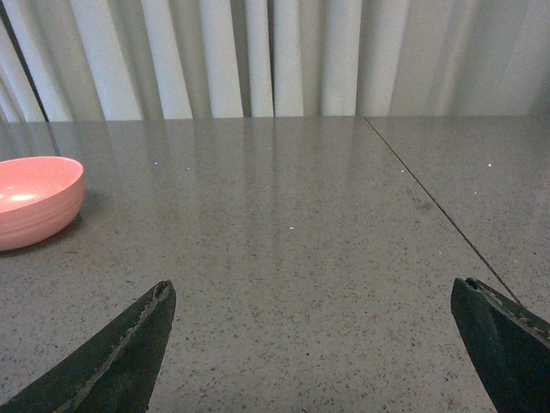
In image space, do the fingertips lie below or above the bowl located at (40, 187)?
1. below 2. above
1
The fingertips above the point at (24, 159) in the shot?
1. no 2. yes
1
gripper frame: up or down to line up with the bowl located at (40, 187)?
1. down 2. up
1
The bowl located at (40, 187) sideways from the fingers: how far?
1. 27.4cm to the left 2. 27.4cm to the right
1
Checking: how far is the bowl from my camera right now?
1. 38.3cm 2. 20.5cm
1
